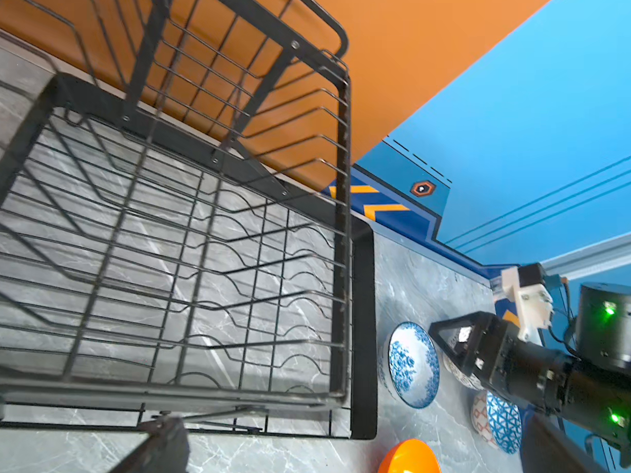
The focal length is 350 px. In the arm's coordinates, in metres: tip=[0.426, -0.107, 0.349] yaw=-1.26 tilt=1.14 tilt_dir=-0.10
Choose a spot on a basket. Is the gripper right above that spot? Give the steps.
Basket: at (125, 263)
Going straight down, the gripper lands at: (108, 451)
Error right in the image ~ -0.035 m (as if seen from straight overhead; perspective puts the point's pixel right of the landing spot)
Error up in the image ~ 0.162 m
Image right, in the arm's axes = (cos(yaw), sin(yaw)) = (cos(-1.26), sin(-1.26)) = (0.306, -0.952)
Image up, in the arm's axes = (-sin(yaw), cos(yaw)) = (0.952, 0.306)
Move = error right * image right + error up * image up = -0.035 * (0.306, -0.952) + 0.162 * (0.952, 0.306) = (0.144, 0.083) m
Goal = tip + move = (0.426, -0.107) + (0.144, 0.083) = (0.570, -0.024) m
Distance to move = sqrt(0.144**2 + 0.083**2) = 0.166 m
Lined up (within 0.02 m)? 0.166 >= 0.02, so no
